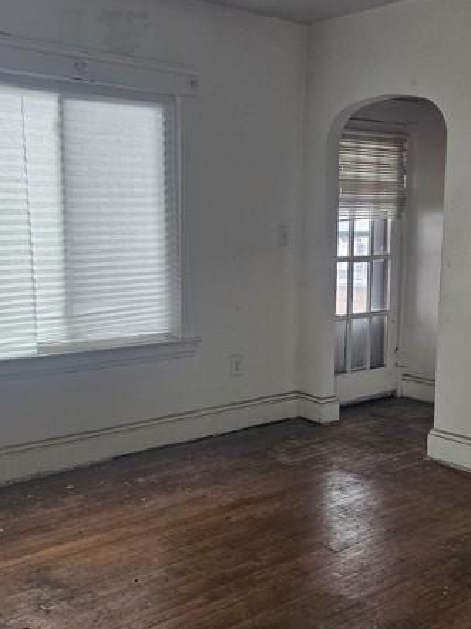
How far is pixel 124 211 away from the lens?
3.86 m

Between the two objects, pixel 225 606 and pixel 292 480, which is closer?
pixel 225 606

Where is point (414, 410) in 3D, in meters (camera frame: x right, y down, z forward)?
(1.34, 0.72, 5.03)

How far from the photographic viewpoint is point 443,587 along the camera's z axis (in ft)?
8.55

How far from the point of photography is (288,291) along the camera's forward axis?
15.4 feet

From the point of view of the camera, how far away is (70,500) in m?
3.45

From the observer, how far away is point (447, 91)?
147 inches

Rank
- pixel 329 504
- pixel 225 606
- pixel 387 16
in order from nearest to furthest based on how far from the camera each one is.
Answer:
1. pixel 225 606
2. pixel 329 504
3. pixel 387 16

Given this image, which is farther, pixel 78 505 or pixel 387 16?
pixel 387 16

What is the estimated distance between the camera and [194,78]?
4.02 metres

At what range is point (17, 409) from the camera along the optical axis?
3.62 meters

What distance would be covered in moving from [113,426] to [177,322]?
0.73m

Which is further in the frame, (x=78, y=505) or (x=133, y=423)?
(x=133, y=423)

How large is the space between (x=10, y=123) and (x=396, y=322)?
10.7 feet

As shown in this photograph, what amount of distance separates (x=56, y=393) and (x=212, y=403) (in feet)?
3.53

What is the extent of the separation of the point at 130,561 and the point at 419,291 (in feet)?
10.9

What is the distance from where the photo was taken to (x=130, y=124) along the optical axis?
12.6 feet

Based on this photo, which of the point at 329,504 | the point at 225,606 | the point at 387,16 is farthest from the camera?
the point at 387,16

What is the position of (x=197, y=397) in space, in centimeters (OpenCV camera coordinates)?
(-24, 53, 431)

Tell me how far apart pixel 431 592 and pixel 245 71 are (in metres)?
3.18

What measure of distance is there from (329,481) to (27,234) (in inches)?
81.7

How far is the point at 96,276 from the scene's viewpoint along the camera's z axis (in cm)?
380

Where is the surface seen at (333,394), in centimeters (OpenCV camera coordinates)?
(69, 57, 474)
